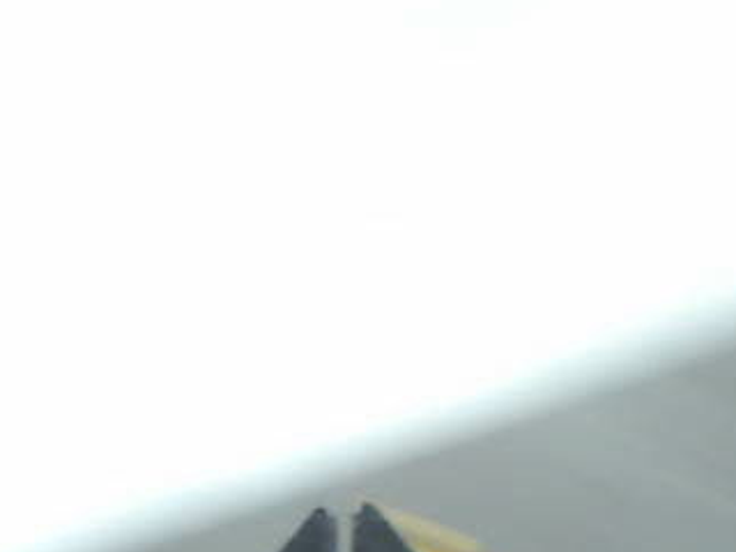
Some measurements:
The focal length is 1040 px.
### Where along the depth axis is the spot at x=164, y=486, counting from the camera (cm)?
78.6 centimeters or so.

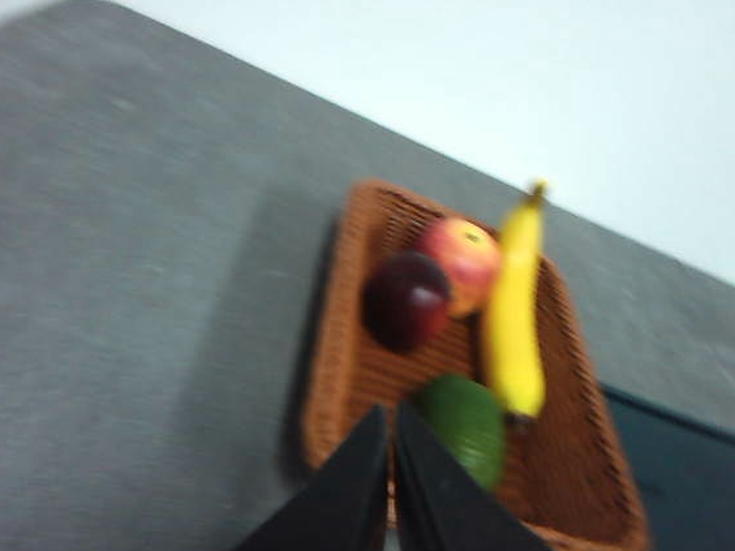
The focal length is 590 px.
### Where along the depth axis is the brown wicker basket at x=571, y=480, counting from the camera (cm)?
35.9 centimeters or so.

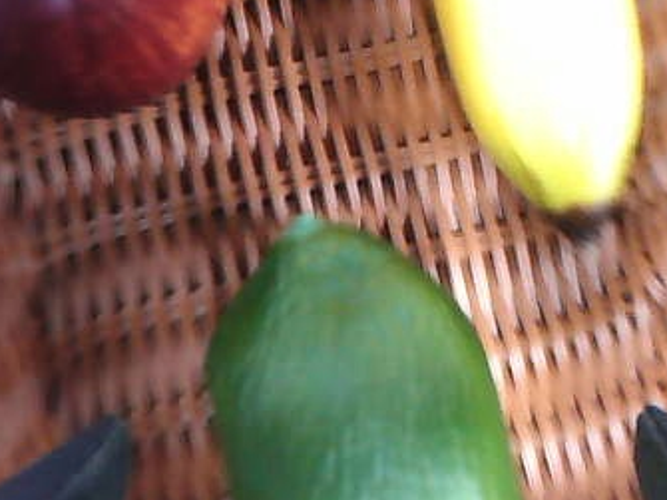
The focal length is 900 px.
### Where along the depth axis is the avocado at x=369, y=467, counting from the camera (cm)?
14.4 centimeters or so.

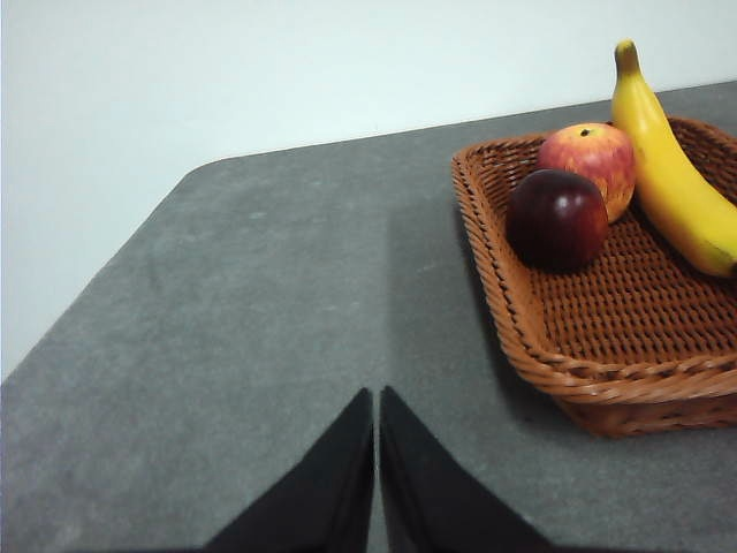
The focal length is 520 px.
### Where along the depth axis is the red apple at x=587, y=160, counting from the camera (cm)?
35.6 centimeters or so.

